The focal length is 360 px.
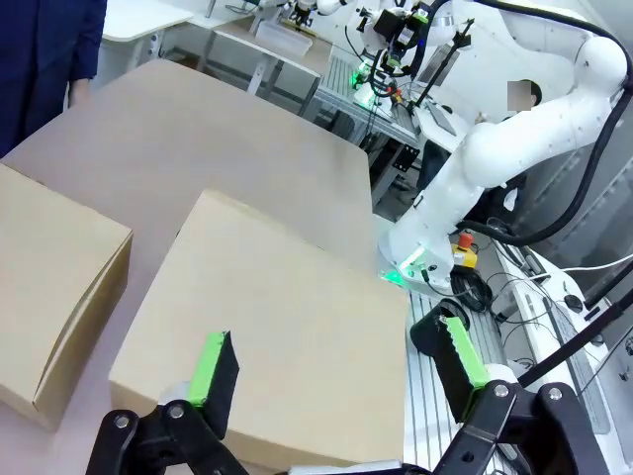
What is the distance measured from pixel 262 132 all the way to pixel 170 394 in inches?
23.42

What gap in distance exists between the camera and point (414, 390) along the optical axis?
52.3cm

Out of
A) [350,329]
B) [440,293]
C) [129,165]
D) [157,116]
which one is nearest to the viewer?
[350,329]

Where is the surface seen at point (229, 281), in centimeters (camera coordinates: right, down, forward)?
(-7.8, 3.5, 31.7)

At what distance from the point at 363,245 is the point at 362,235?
0.02m

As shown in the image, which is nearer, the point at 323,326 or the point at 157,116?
the point at 323,326

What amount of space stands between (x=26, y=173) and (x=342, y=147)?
561 mm

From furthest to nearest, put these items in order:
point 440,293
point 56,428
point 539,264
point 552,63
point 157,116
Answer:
point 552,63 → point 539,264 → point 440,293 → point 157,116 → point 56,428

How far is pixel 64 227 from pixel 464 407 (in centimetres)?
30.3

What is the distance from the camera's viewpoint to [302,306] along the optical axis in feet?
1.08

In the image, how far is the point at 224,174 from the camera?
514 mm

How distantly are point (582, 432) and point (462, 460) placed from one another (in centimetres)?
3.6

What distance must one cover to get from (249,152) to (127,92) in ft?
1.00

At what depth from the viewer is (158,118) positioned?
0.57 meters

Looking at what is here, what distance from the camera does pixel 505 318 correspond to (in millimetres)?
697

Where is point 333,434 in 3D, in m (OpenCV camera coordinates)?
(0.014, 0.149, 0.252)

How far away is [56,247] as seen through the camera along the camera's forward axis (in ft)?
0.76

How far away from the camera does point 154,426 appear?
0.09 metres

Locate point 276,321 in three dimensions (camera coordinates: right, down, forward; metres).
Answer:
(-0.035, 0.068, 0.307)

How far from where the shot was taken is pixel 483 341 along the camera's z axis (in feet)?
2.10

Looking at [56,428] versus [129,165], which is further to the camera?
[129,165]

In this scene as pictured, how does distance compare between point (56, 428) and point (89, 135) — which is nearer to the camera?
point (56, 428)

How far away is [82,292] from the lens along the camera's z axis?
21.8 cm
